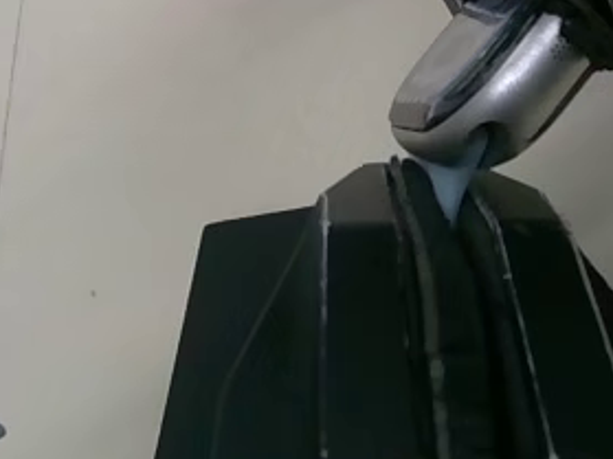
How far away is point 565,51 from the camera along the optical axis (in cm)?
7.2

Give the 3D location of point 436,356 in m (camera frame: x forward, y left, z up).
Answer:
(0.065, -0.010, -0.009)

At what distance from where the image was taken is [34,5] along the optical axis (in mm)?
389

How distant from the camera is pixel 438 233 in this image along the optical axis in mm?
73

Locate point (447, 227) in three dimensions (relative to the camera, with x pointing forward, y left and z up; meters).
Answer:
(0.074, -0.012, 0.000)

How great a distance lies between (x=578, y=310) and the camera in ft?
0.216

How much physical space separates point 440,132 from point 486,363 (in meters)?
0.023

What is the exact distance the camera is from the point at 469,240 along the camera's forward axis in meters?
0.073

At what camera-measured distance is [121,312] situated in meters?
0.265

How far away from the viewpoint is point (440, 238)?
0.237ft

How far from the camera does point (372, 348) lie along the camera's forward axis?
0.206 feet

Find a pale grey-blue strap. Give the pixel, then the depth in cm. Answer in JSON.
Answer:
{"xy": [447, 185], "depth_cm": 7.9}
